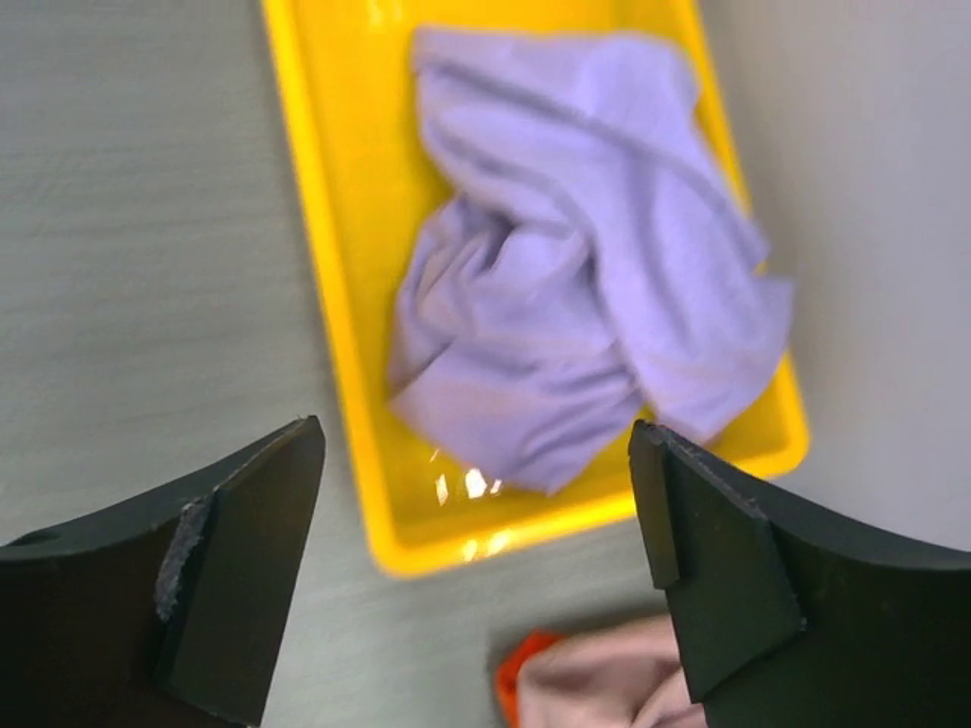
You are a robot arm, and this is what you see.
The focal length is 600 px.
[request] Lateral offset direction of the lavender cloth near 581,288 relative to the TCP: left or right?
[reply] right
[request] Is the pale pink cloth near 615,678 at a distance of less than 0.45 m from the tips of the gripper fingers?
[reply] yes
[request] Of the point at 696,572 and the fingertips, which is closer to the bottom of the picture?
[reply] the point at 696,572
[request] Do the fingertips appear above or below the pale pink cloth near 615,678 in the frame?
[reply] above
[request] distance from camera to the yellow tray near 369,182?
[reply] 0.365 m
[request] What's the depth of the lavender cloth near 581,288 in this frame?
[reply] 0.319 m
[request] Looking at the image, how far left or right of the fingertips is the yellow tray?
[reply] 0.071 m left
